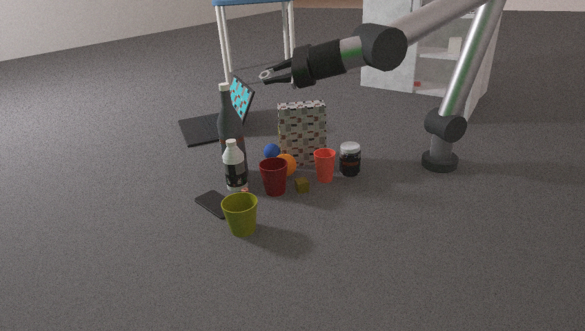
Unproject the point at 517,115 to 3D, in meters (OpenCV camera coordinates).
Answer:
(0.919, -0.205, 1.500)

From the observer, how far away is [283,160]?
1.073 meters

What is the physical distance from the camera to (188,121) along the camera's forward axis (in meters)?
1.621

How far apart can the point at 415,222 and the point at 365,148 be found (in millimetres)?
439

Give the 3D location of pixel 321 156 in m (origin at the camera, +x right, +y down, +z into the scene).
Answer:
(0.088, -0.029, 1.131)

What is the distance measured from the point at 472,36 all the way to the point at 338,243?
667 millimetres

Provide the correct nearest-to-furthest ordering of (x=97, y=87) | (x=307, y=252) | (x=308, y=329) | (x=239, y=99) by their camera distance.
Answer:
(x=308, y=329) < (x=307, y=252) < (x=239, y=99) < (x=97, y=87)

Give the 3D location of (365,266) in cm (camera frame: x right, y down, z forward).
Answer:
(15.9, 22.1, 80.2)

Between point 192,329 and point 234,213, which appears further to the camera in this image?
point 234,213

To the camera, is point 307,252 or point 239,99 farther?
point 239,99

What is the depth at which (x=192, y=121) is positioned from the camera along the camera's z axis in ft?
5.309

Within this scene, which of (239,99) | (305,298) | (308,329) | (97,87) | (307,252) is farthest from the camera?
(97,87)

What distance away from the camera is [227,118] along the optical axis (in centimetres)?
107.5

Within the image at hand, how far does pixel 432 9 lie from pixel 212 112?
1.183 meters

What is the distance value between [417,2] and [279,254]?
1.353 metres

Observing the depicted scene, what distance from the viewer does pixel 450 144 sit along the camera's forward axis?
1110 millimetres

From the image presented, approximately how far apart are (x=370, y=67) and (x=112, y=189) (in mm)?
1361

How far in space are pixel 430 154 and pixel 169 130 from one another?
3.460ft

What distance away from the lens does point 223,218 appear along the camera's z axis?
0.982m

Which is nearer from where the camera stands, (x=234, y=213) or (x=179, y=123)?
(x=234, y=213)

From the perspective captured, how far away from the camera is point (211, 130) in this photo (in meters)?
1.510

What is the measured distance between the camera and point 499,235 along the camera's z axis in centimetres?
86.6

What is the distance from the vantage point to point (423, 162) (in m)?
1.161
